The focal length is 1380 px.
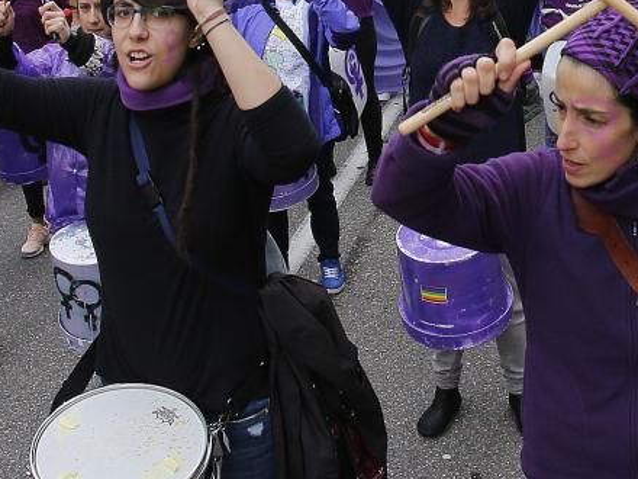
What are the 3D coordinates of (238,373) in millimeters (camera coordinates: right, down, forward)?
(-189, 314, 3249)

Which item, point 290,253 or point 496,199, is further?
point 290,253

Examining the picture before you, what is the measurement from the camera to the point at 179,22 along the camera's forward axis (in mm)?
3036

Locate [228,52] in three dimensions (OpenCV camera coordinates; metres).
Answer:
(-0.19, -0.39, 2.87)

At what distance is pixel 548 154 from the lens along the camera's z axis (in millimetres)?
2926

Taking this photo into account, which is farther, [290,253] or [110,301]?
[290,253]

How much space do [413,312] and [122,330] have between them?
175 centimetres

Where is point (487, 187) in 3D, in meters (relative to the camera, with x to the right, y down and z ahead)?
(0.34, -0.11, 2.82)

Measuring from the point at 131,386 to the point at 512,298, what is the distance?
6.37 feet

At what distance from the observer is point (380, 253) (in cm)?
726

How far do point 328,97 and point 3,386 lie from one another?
187cm

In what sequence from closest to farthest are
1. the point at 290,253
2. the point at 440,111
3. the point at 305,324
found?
the point at 440,111 → the point at 305,324 → the point at 290,253

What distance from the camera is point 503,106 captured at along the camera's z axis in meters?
2.53

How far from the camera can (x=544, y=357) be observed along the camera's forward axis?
9.42 ft

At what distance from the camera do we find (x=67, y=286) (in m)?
4.78

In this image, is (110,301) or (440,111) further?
(110,301)

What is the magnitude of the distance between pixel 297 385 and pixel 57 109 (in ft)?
2.86

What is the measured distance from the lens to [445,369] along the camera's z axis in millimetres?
5165

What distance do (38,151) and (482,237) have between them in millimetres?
3501

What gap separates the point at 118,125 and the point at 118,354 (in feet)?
1.87

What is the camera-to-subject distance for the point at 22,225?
325 inches

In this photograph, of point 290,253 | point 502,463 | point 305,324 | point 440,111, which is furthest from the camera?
point 290,253

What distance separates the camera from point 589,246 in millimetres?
2738
